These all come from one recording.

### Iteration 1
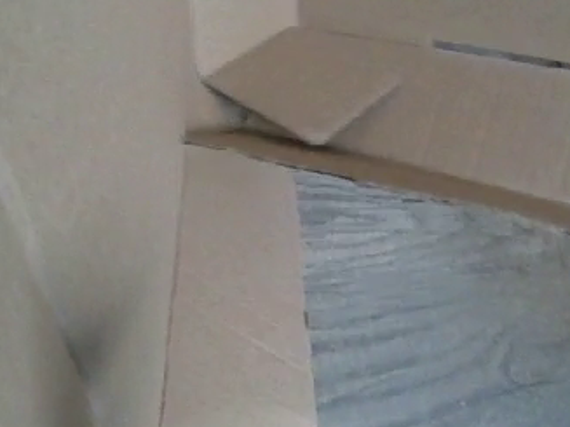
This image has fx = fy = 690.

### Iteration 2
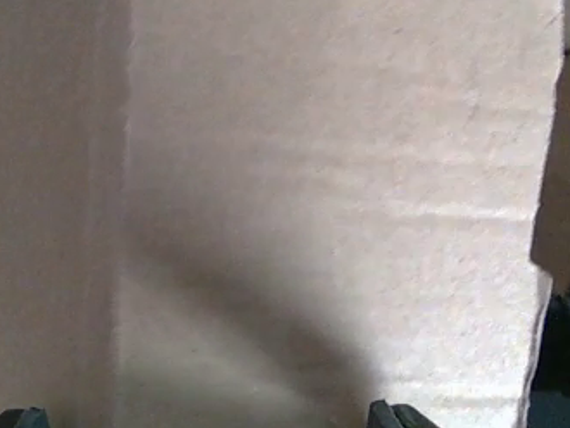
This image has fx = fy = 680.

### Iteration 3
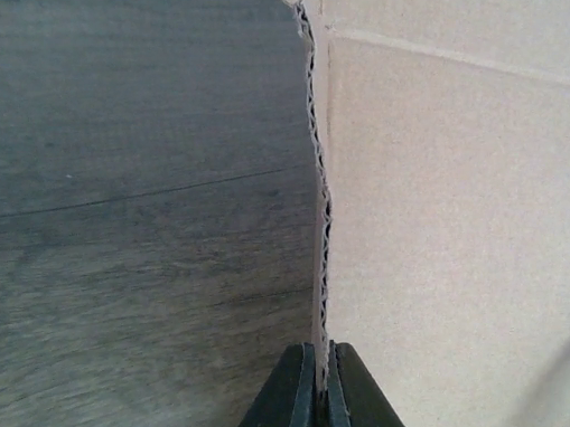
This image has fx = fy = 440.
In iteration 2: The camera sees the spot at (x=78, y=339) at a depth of 3.3 inches.
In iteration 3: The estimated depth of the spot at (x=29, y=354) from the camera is 8.2 inches.
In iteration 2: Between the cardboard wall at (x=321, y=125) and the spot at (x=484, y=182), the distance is 1.0 inches.
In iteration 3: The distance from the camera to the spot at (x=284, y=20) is 12.7 inches.
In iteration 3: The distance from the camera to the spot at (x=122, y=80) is 10.5 inches.
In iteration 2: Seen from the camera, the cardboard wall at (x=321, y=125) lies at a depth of 3.4 inches.
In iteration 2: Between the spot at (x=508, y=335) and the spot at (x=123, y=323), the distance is 2.1 inches.
